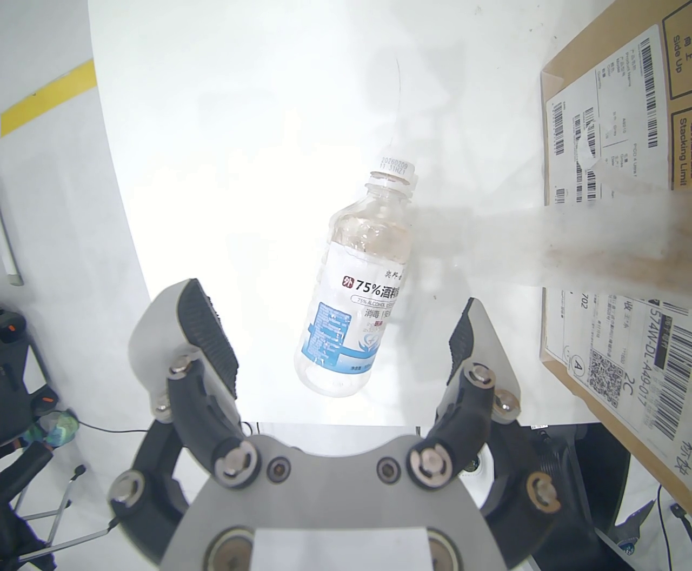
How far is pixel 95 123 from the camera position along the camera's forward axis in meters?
0.881

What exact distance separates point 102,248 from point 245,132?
1185 millimetres

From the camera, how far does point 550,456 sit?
24.26 inches

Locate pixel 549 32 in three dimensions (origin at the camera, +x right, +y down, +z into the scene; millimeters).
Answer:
(154, -185, 164)

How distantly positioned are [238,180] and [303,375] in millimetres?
179

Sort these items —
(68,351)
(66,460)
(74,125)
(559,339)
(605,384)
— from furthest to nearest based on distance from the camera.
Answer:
(66,460), (68,351), (74,125), (559,339), (605,384)

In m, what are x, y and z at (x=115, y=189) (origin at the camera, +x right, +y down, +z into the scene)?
(-0.836, -0.373, 0.933)

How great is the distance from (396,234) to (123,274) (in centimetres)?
125.3

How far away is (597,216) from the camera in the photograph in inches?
5.50

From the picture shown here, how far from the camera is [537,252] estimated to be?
0.205 m

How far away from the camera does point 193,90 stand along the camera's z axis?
215 mm

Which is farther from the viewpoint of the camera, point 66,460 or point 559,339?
point 66,460

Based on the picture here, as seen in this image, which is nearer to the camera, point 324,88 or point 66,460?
point 324,88

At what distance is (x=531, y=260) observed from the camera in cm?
20.8

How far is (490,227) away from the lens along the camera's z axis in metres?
0.206

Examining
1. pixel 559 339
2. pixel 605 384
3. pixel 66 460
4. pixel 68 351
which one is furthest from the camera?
pixel 66 460

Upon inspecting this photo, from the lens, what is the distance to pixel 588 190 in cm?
14.4

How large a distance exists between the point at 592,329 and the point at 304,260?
217mm

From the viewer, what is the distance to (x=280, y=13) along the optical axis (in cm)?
18.9

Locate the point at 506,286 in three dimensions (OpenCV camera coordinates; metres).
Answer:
(0.145, -0.001, 0.216)

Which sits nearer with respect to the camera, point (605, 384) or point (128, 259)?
point (605, 384)

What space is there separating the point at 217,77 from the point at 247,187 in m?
0.093

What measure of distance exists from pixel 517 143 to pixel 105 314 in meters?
1.490
